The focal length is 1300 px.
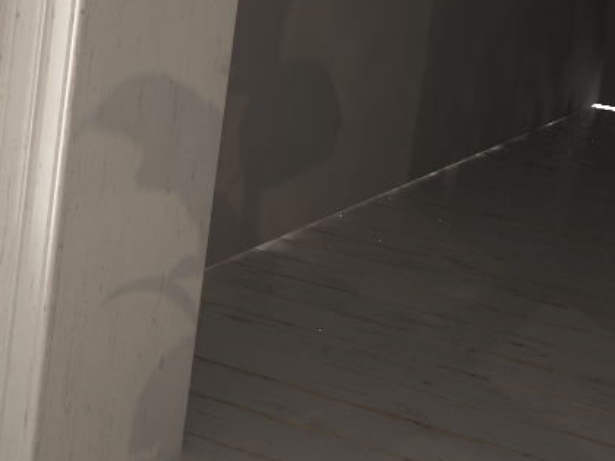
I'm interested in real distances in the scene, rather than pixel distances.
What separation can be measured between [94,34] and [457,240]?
223 centimetres

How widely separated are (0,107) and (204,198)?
440 mm

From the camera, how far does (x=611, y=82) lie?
7.24m

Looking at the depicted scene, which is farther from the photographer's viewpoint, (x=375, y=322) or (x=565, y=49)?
(x=565, y=49)

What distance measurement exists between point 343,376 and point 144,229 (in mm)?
802

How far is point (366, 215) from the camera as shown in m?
3.80

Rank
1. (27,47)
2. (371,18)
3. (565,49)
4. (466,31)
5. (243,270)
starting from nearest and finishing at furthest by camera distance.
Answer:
(27,47), (243,270), (371,18), (466,31), (565,49)

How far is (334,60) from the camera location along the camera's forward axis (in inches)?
138

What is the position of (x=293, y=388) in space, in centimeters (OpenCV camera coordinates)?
(-3, 28, 239)

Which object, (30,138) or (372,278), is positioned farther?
(372,278)

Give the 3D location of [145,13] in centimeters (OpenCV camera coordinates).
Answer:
(-21, -28, 165)

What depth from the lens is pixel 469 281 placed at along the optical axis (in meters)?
3.26

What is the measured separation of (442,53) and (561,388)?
6.64 ft

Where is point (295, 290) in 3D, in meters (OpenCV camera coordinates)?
(-0.03, 0.13, 2.98)

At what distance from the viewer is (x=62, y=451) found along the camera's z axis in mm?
1718

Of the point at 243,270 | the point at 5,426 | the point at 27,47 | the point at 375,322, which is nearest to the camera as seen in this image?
the point at 27,47

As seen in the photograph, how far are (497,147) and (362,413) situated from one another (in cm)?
318

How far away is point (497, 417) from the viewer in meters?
2.40

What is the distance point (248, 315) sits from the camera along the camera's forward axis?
2758mm

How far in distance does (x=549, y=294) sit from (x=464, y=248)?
0.39 m

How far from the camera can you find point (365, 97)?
379 centimetres

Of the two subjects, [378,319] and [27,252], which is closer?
[27,252]

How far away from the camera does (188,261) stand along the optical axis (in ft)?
6.34
